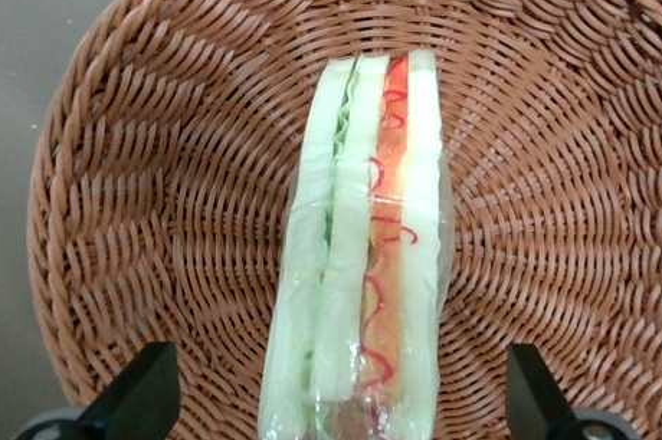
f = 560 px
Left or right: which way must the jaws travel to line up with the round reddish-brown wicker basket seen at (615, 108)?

Right.

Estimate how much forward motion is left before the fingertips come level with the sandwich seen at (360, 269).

Roughly 0.7 cm.

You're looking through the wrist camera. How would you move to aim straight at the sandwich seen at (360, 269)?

0.4 cm to the right, then 2.3 cm up.

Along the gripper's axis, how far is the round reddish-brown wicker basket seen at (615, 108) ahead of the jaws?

Roughly 9.6 cm.

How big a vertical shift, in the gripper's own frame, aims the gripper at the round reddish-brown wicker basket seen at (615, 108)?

6.6 cm up.

